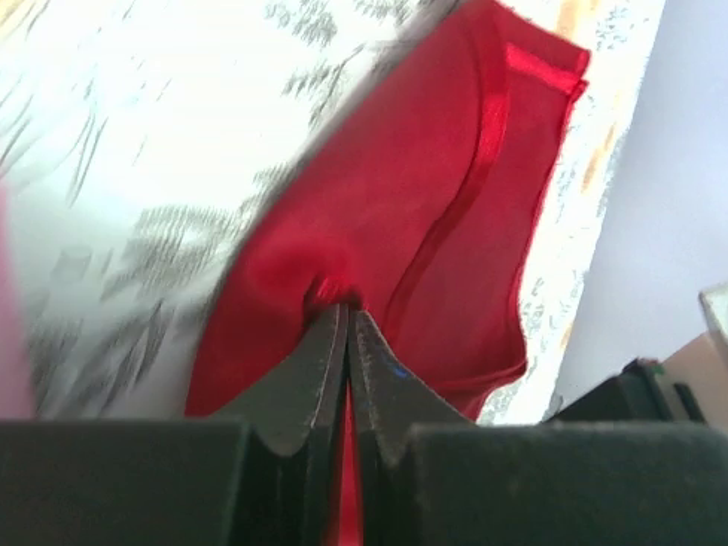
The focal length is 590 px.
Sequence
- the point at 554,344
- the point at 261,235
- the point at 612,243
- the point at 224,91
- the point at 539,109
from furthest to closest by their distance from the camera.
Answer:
the point at 612,243 > the point at 554,344 > the point at 539,109 > the point at 261,235 > the point at 224,91

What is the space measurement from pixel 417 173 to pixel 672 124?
0.467 m

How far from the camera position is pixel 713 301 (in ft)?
0.531

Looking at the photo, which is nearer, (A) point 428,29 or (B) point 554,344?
(A) point 428,29

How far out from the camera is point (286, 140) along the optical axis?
128 mm

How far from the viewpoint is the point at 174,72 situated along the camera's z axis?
0.319 feet

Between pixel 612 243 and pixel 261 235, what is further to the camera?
pixel 612 243

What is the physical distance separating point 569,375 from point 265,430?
709mm

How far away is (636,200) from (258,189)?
0.536 metres

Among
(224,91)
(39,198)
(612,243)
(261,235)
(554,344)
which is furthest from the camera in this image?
(612,243)

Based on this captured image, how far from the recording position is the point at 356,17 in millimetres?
133

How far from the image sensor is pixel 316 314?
0.148 m

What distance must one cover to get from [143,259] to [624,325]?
63.5 centimetres

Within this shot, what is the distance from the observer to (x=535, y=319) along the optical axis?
439 millimetres

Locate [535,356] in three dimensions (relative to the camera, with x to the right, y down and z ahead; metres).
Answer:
(0.143, 0.069, 0.494)

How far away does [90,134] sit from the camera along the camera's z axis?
0.088m

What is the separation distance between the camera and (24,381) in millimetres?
94

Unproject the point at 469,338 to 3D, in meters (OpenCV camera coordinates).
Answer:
(0.049, 0.030, 0.274)

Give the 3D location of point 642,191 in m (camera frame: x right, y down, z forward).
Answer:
(0.270, -0.080, 0.567)

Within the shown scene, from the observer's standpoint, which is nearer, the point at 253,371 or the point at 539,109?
the point at 253,371

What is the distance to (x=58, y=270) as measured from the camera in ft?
0.303

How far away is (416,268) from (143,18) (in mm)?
120

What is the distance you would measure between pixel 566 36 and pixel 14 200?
0.843 ft
